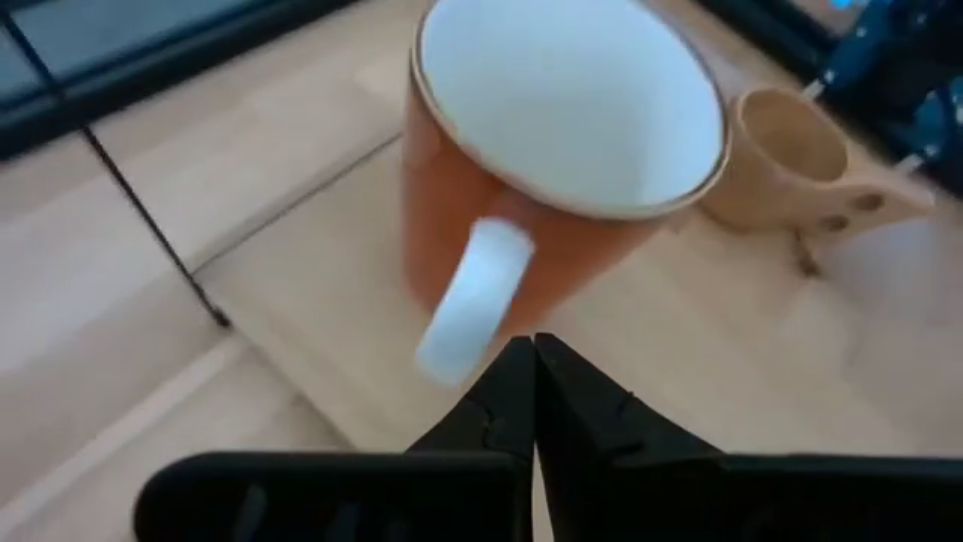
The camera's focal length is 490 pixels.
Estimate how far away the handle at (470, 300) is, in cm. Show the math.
Real size ≈ 1.5 cm
Opposite edges: (447, 289), (504, 316)
Apparent size = √((504 - 447)² + (316 - 289)²) = 63 px
Depth = focal length · real size / apparent size = 490 · 1.5 / 63 = 11.7 cm
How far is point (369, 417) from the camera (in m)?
0.195
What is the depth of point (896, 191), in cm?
31.4
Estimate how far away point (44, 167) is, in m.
0.246
